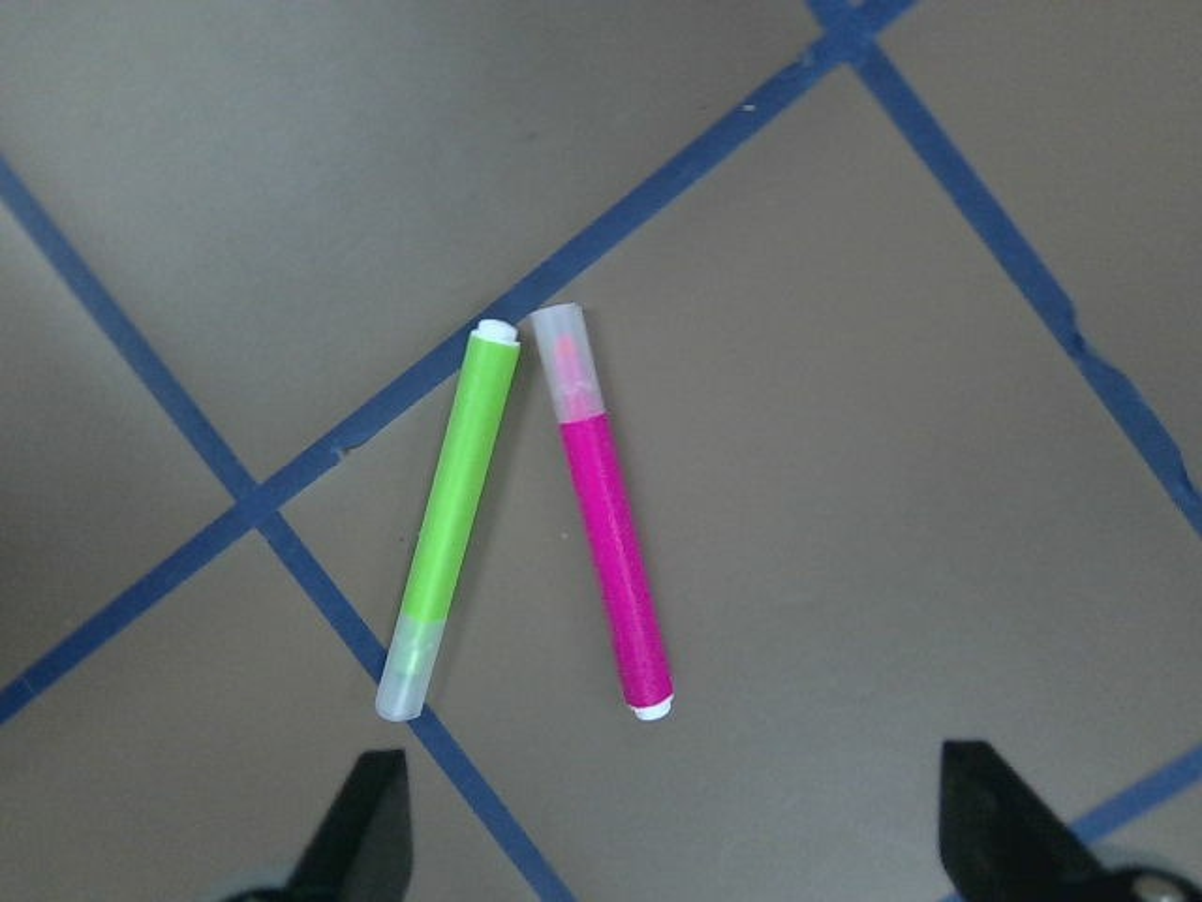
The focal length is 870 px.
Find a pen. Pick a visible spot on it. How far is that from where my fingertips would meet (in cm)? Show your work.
Where the fingertips would meet: at (668, 765), depth ≈ 16.0 cm
Pen: at (560, 333), depth ≈ 26.8 cm
Forward = object depth − fingertip depth = 26.8 − 16.0 = 10.8 cm
Right of the fingertips ≈ -2.5 cm
Down from the fingertips ≈ -9.4 cm
Total distance = √(forward² + right² + down²) = √(10.8² + (-2.5)² + (-9.4)²) = 14.5 cm
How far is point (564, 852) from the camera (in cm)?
29.7
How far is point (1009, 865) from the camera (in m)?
0.120
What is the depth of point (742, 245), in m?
0.267
